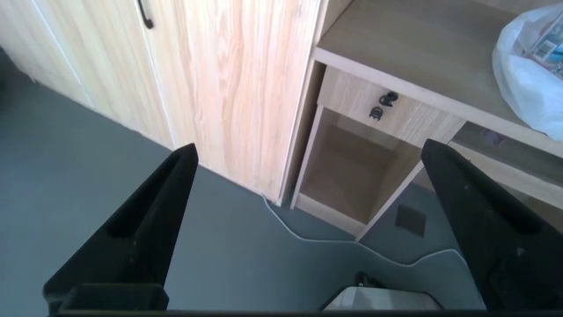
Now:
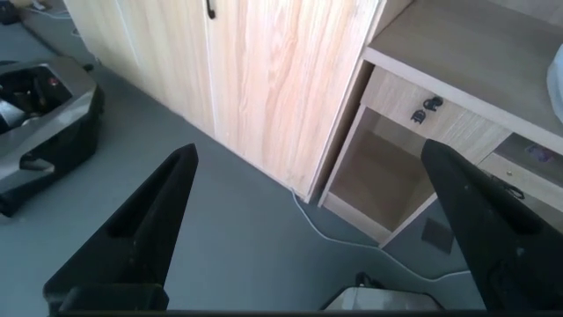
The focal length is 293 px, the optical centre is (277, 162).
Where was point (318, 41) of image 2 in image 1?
[265, 45]
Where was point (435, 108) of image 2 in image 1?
[391, 104]
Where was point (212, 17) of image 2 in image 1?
[150, 26]
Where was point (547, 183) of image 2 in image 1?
[503, 166]
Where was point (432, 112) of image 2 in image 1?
[388, 107]
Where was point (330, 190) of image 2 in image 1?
[300, 191]
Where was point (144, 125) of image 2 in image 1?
[96, 146]
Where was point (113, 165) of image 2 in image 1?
[65, 195]
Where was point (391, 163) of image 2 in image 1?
[357, 155]
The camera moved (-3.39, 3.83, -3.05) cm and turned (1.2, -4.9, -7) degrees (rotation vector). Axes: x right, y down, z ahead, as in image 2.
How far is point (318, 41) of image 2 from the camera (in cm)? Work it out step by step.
Same point in image 1: (265, 45)
Lens distortion: small
With the camera's turn undone = (265, 45) rotated by (-1.2, 4.9, 7) degrees = (304, 53)
Disparity in x = 304 − 318 = -14 px
Pixels from centre = 304 − 277 = 27 px
Depth = (focal length × move right − pixels from centre × move ahead) / disparity = (293 × (-3.39) − 27 × (-3.05)) / (-14) = (-993.27 − (-82.35)) / (-14) = -910.92 / (-14) = 65.1 cm
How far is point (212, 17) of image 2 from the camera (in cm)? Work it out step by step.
Same point in image 1: (150, 26)
Lens distortion: small
With the camera's turn undone = (150, 26) rotated by (-1.2, 4.9, 7) degrees = (196, 25)
Disparity in x = 196 − 212 = -16 px
Pixels from centre = 196 − 277 = -81 px
Depth = (focal length × move right − pixels from centre × move ahead) / disparity = (293 × (-3.39) − (-81) × (-3.05)) / (-16) = (-993.27 − 247.05) / (-16) = -1240.32 / (-16) = 77.5 cm
